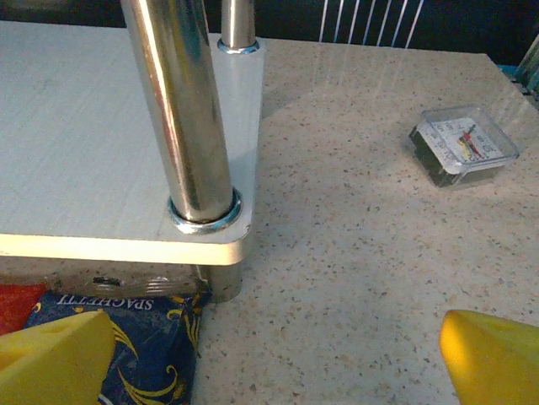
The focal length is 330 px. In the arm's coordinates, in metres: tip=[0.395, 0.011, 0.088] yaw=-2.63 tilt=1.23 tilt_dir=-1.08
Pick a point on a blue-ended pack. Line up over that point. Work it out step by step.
Blue-ended pack: at (156, 329)
Going straight down, the gripper lands at: (264, 399)
Offset right in the picture ~ -0.052 m
Offset up in the picture ~ 0.024 m
Picture right, in the arm's axes = (cos(yaw), sin(yaw)) = (cos(-2.63), sin(-2.63)) = (-0.872, -0.490)
Picture up, in the arm's axes = (-sin(yaw), cos(yaw)) = (0.490, -0.872)
Move = offset right * picture right + offset up * picture up = -0.052 * (-0.872, -0.490) + 0.024 * (0.490, -0.872) = (0.057, 0.005) m
Goal = tip + move = (0.395, 0.011) + (0.057, 0.005) = (0.452, 0.016) m
Length of the move = sqrt(0.057**2 + 0.005**2) = 0.057 m
Lined up to begin with (within 0.02 m)? 0.057 >= 0.02, so no
